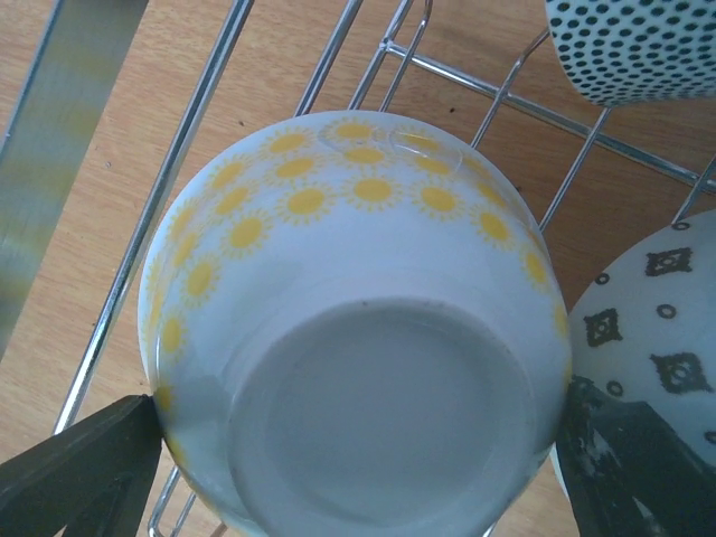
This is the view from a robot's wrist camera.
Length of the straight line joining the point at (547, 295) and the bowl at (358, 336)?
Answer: 40 mm.
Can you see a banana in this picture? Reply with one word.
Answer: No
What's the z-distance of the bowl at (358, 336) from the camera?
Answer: 70 mm.
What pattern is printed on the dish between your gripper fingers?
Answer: It has rows of yellow sun-like or flower-like shapes on a white background.
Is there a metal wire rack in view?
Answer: Yes, a shiny metal wire rack is in view.
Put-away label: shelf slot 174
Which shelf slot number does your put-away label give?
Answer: The label gives shelf slot 174.
